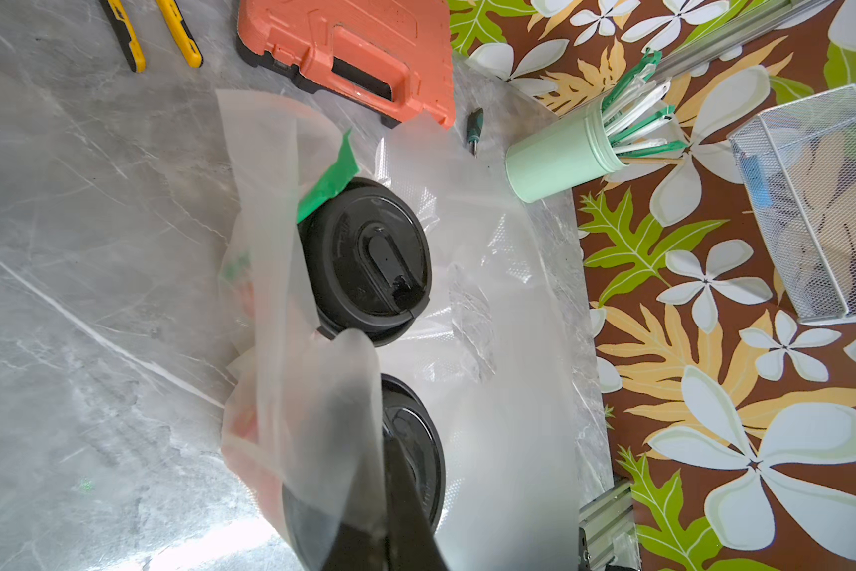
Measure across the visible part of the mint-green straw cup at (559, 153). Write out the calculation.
Actual size ≈ 9.9 cm
Edges: (549, 125), (571, 186)
Size in pixels = √((571 - 549)² + (186 - 125)²) = 65 px
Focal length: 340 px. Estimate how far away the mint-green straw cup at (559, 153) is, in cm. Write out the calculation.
Distance = focal length · actual size / size in pixels = 340 · 9.9 / 65 = 51.8 cm
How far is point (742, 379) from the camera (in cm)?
54.1
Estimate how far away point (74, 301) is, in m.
0.241
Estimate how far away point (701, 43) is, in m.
0.595
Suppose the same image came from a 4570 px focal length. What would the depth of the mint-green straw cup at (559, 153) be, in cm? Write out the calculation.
Distance = focal length · actual size / size in pixels = 4570 · 9.9 / 65 = 696.0 cm
